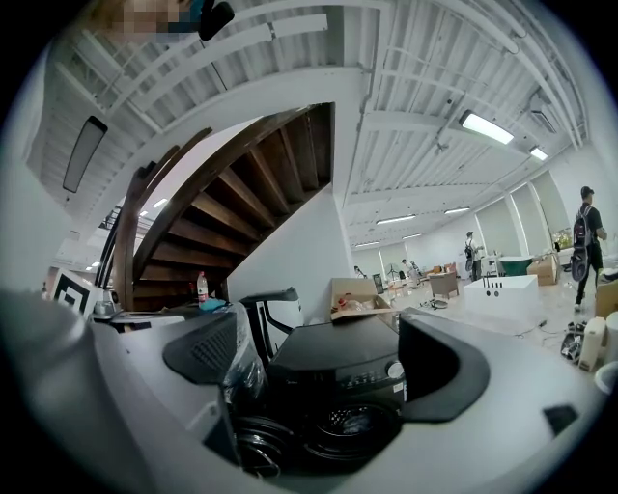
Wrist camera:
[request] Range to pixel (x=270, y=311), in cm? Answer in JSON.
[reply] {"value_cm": 129.2}
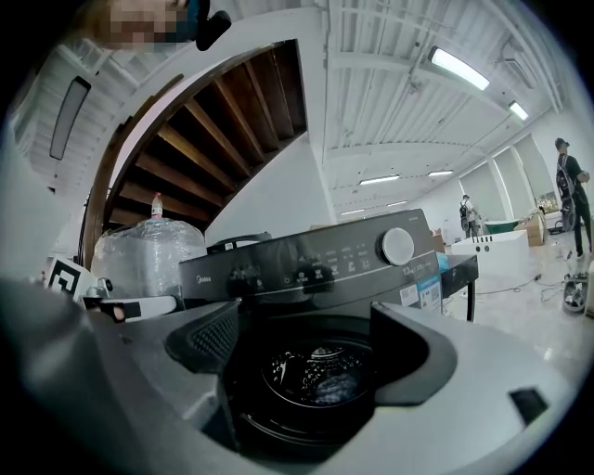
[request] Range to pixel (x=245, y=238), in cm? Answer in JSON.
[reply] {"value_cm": 116.9}
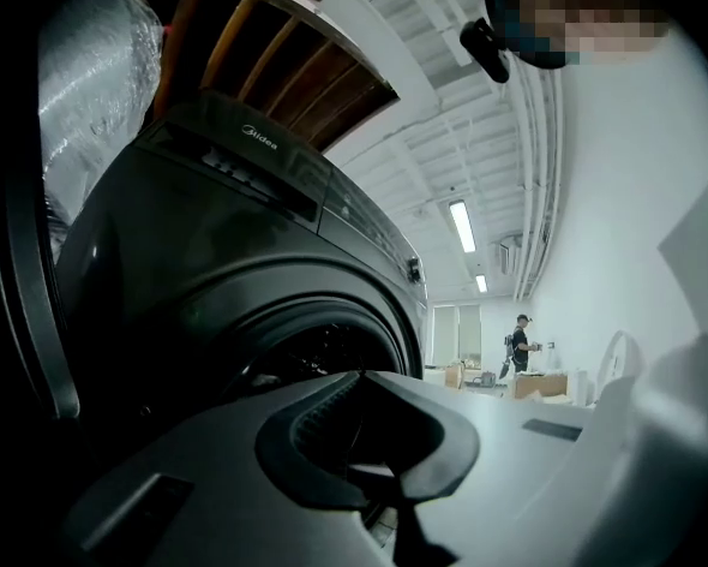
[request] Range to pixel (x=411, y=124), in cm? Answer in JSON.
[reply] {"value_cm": 123.2}
